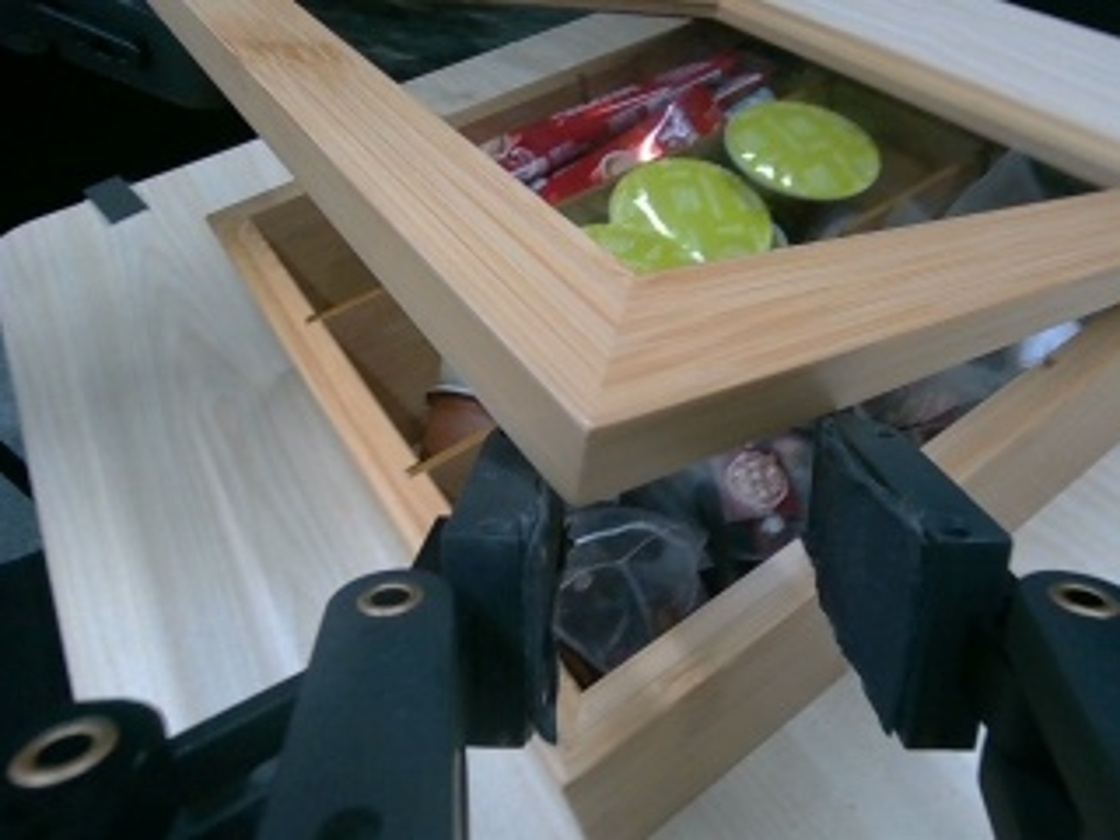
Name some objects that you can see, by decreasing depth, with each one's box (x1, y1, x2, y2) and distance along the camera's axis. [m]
- red snack packet: [536, 84, 724, 203], 0.272 m
- red snack packet: [480, 52, 738, 182], 0.265 m
- red snack packet: [710, 430, 812, 564], 0.183 m

